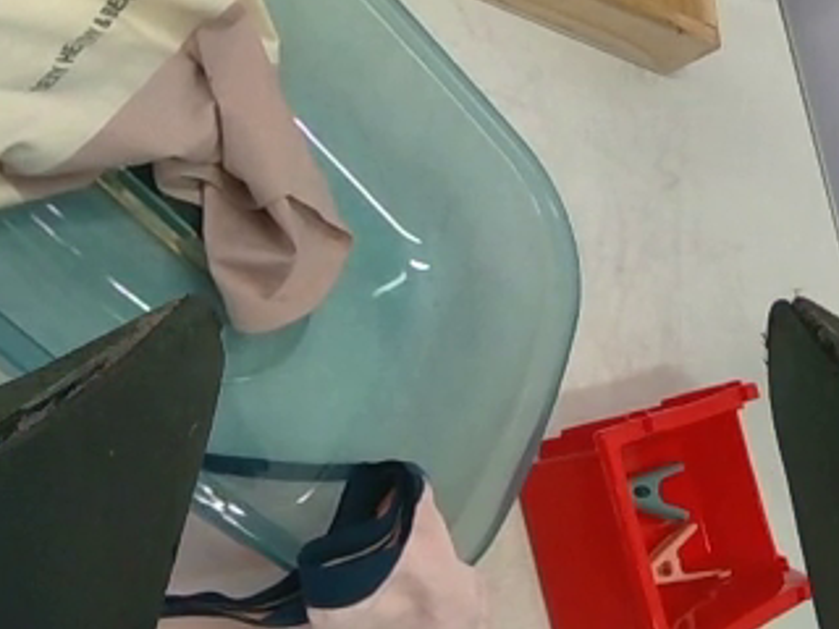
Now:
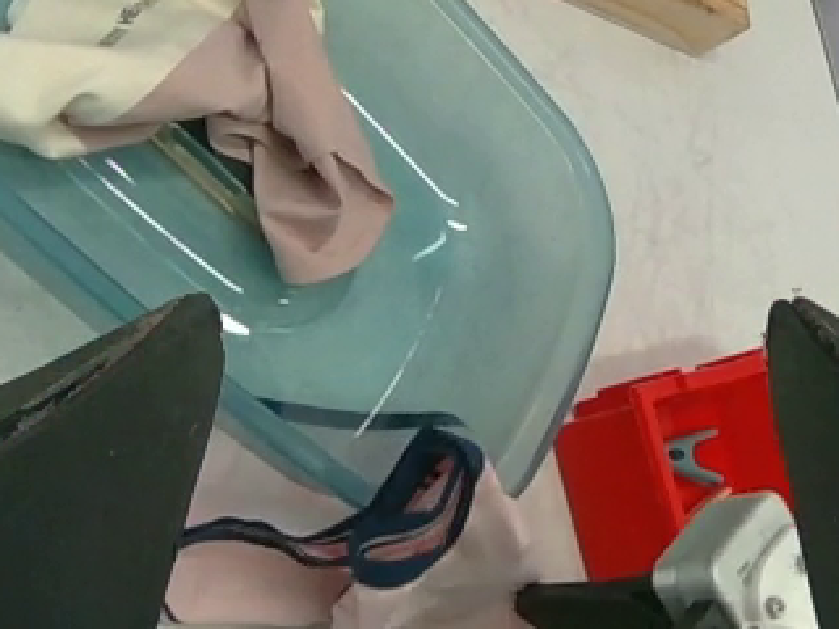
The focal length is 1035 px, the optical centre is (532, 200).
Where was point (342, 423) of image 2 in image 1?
[293, 476]
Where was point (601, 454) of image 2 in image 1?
[565, 501]
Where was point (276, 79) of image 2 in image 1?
[227, 119]
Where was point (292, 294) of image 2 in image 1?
[244, 343]
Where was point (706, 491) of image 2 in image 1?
[672, 528]
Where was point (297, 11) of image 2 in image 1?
[249, 45]
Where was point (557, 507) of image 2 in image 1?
[520, 554]
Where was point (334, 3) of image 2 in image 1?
[290, 30]
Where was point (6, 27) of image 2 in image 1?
out of view
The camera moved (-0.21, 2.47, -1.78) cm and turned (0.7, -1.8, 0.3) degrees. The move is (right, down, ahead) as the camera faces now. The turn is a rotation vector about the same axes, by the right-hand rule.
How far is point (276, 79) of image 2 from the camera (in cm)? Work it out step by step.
Match in image 1: (227, 119)
Lens distortion: small
Without the rotation = (227, 119) rotated by (-0.7, 1.8, -0.3) degrees = (262, 134)
Disparity in y = 134 − 79 = 55 px
Pixels from centre = 134 − 200 = -66 px
Depth = (focal length × move down − pixels from centre × move ahead) / disparity = (1035 × 2.47 − (-66) × (-1.78)) / 55 = (2556.45 − 117.48) / 55 = 2438.97 / 55 = 44.3 cm
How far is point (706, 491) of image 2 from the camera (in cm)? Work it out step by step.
Match in image 1: (672, 528)
Lens distortion: small
Without the rotation = (672, 528) rotated by (-0.7, 1.8, -0.3) degrees = (708, 543)
Disparity in y = 543 − 491 = 52 px
Pixels from centre = 543 − 200 = 343 px
Depth = (focal length × move down − pixels from centre × move ahead) / disparity = (1035 × 2.47 − 343 × (-1.78)) / 52 = (2556.45 − (-610.54)) / 52 = 3166.99 / 52 = 60.9 cm
